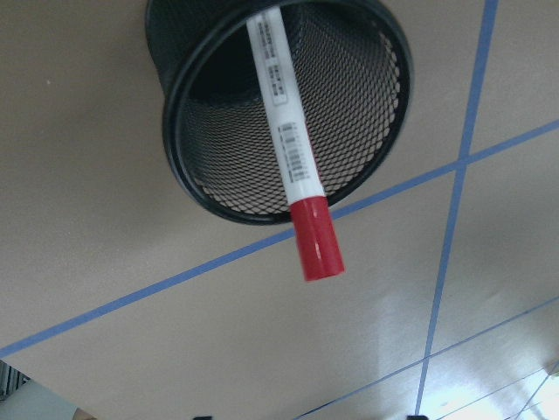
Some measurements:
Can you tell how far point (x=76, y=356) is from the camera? 361 millimeters
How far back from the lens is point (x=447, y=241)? 430 millimeters
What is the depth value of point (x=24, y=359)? 341 millimeters
